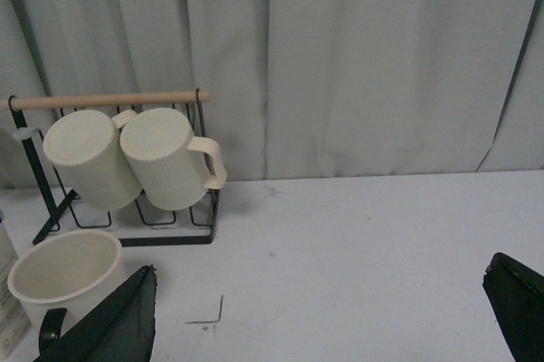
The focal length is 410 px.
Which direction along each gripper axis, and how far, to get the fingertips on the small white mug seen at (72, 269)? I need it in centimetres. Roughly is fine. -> 21 to the left / 22 down / 23 forward
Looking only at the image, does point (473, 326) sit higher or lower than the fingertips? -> Lower
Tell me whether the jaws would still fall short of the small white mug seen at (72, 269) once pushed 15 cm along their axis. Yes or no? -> Yes
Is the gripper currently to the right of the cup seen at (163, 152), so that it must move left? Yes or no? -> Yes
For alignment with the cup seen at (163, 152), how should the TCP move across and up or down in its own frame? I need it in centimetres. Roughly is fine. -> 12 to the left / 11 down
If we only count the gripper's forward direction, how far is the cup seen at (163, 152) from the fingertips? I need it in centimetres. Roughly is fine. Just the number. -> 29
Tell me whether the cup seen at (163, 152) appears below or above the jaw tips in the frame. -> Above
